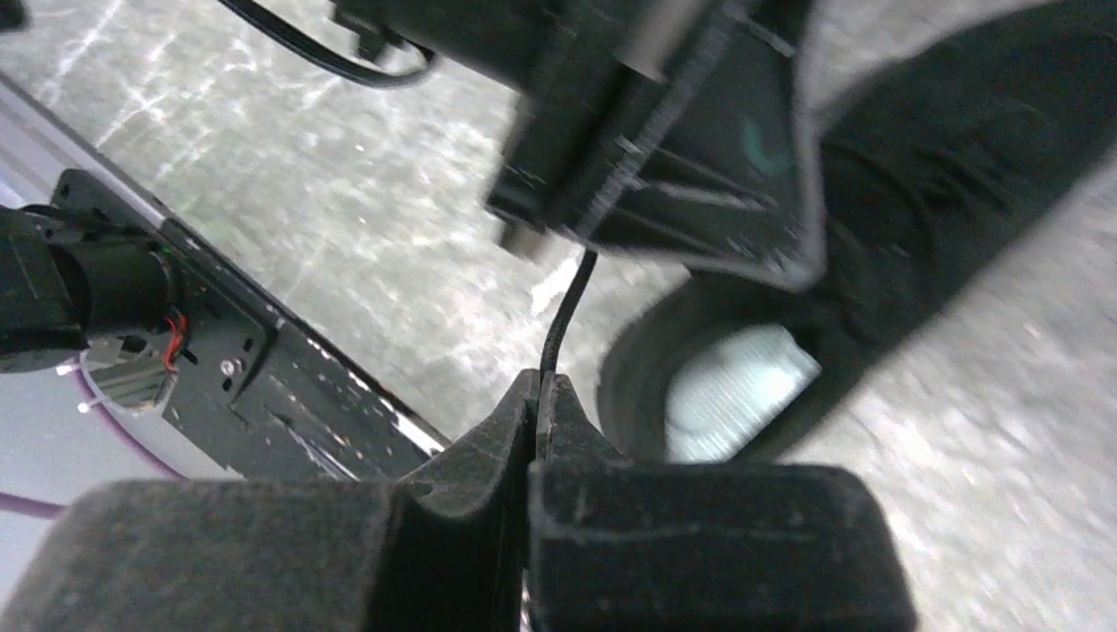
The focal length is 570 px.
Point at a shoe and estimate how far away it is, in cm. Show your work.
Position in the image: (963, 144)
Edge pixels: (823, 178), (942, 307)
Size in pixels = √((942 - 823)² + (307 - 178)²) = 176 px
True size ≈ 6.9 cm
Distance from the camera = focal length · true size / size in pixels = 570 · 6.9 / 176 = 22.3 cm
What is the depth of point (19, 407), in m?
0.450
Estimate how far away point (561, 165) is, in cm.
11.4
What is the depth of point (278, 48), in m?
0.360
